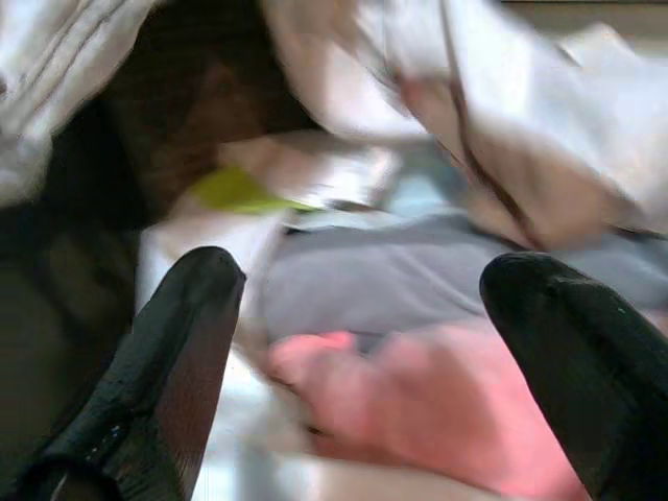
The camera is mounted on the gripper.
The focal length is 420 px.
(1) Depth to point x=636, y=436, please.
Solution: 2.4 inches
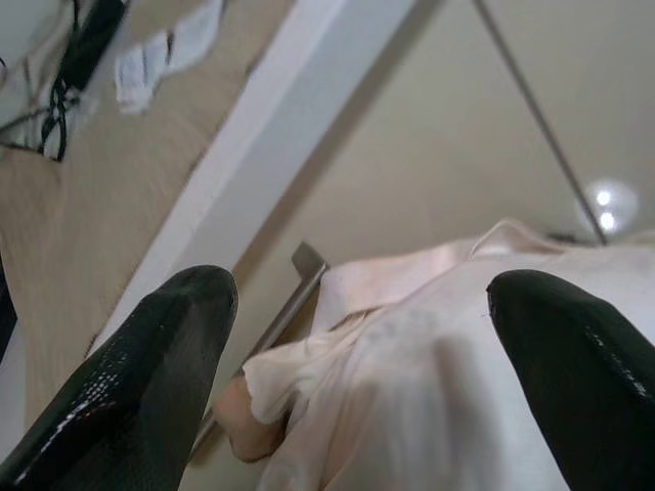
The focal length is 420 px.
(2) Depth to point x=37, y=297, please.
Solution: 15.2 inches
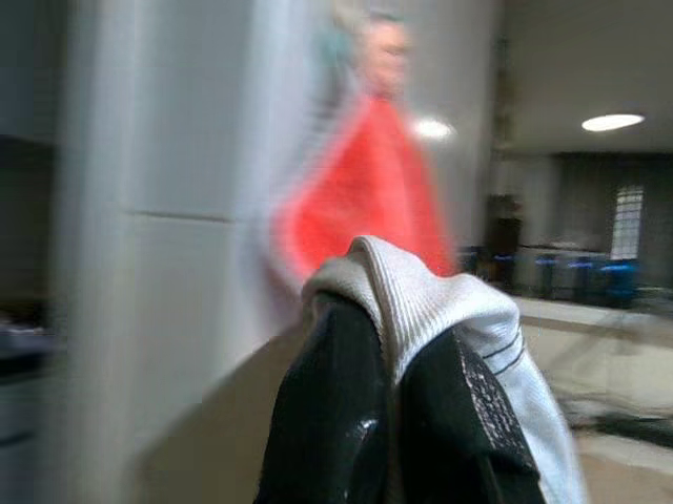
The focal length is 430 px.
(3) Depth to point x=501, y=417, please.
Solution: 2.4 inches
